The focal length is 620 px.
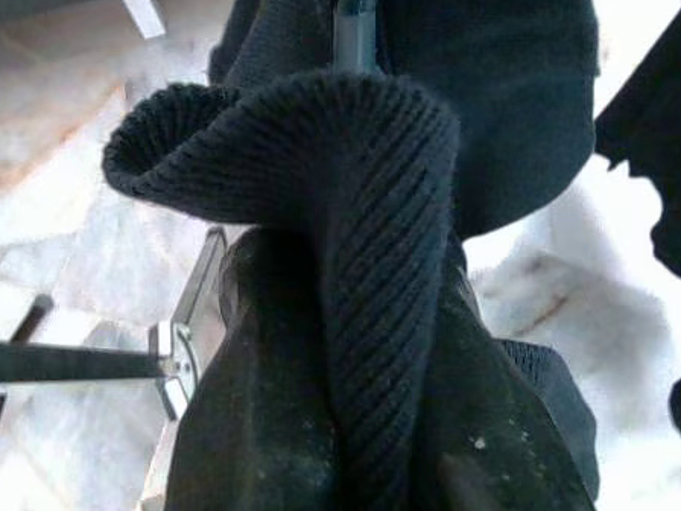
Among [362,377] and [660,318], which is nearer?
[362,377]

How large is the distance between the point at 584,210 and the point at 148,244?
61.1 cm

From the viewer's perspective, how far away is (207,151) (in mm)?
65

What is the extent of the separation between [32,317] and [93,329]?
0.087 m

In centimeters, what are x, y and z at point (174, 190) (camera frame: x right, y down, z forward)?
(-2.0, -0.8, 7.1)

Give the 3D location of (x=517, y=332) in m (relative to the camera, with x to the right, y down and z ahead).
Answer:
(0.225, 0.098, 0.807)

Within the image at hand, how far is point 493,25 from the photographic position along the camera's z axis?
0.376 ft

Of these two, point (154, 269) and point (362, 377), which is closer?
point (362, 377)

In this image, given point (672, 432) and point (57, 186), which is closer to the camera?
point (672, 432)

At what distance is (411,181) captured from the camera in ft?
0.188

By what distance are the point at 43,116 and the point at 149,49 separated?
0.204m

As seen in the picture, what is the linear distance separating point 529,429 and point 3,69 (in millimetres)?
1144

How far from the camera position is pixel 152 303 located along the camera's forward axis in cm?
84.8

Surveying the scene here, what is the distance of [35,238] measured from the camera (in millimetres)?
890

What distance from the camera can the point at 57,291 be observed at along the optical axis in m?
0.862

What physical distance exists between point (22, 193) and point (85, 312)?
0.229 meters

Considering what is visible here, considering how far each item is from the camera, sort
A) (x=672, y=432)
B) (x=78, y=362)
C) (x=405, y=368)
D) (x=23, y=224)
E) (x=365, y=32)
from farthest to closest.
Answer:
(x=23, y=224) → (x=672, y=432) → (x=78, y=362) → (x=365, y=32) → (x=405, y=368)

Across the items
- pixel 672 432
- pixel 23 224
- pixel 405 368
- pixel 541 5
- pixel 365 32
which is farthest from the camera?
pixel 23 224

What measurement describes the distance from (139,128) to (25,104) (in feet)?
3.404

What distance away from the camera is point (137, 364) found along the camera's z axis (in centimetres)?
45.4

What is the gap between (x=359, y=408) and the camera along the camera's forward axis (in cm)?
5.6

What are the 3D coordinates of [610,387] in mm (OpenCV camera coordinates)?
(329, 161, 782)

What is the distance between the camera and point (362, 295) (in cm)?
5.8
